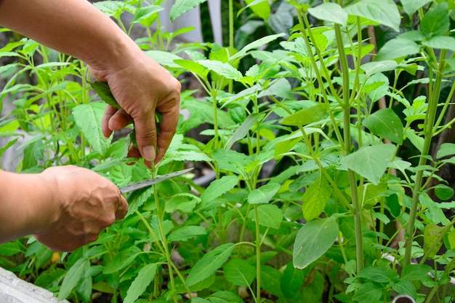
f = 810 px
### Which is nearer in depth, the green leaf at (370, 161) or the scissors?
The green leaf.

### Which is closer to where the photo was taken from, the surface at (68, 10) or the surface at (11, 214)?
The surface at (11, 214).

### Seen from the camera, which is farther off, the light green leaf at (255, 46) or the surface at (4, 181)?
The light green leaf at (255, 46).

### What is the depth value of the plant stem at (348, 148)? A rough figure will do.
112cm.

